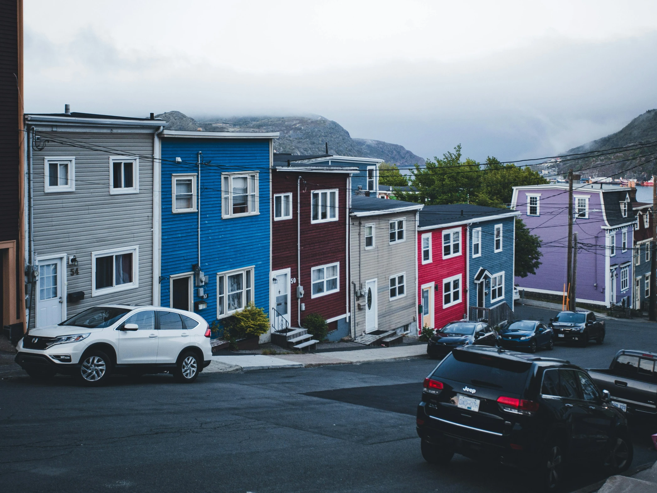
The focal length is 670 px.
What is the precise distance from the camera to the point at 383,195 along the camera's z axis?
2576 inches

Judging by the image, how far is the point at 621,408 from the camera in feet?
48.3

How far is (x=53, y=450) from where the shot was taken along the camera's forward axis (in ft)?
30.0

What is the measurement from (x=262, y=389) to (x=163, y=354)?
248 cm

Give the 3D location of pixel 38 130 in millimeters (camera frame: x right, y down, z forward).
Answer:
(-7988, -3198, 18550)

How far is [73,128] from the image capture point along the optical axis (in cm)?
1923

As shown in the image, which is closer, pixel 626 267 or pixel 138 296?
pixel 138 296

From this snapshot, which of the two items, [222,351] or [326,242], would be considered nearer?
[222,351]

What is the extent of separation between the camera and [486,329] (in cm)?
2929

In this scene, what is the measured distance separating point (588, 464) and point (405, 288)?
25097 mm

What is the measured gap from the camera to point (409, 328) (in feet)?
118

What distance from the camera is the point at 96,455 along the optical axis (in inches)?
357

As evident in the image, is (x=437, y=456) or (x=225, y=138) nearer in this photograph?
(x=437, y=456)

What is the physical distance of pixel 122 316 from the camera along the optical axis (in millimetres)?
14808

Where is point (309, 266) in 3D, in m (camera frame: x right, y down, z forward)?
(-0.84, 0.88, 28.89)

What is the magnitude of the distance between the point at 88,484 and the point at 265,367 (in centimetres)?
1283

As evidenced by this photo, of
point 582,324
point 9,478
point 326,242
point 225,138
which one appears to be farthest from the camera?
point 582,324

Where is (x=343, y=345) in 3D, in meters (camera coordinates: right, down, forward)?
(0.65, 4.34, 29.18)

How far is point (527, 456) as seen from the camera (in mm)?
8461

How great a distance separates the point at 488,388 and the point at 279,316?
62.0 ft

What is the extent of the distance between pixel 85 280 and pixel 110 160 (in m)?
3.72

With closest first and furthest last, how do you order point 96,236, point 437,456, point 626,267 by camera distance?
point 437,456
point 96,236
point 626,267

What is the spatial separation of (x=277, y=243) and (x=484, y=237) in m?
19.2
